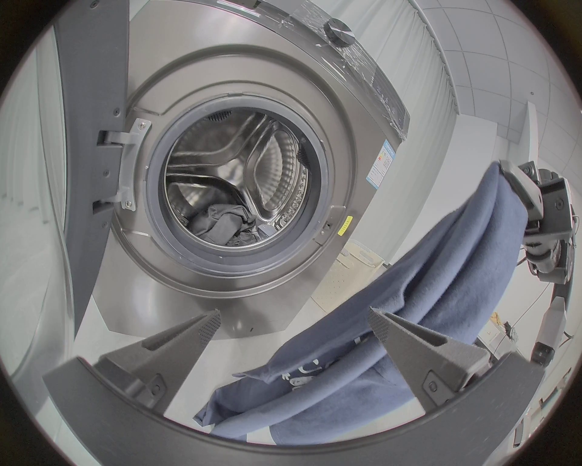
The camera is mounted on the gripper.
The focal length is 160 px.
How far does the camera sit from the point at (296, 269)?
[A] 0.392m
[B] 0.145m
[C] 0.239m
A
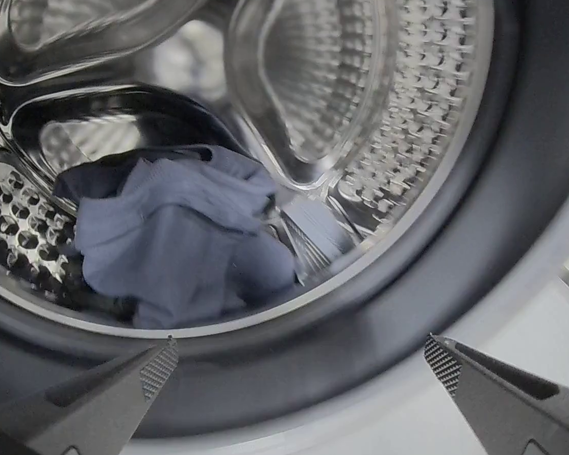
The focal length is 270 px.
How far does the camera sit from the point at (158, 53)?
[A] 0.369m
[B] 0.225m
B
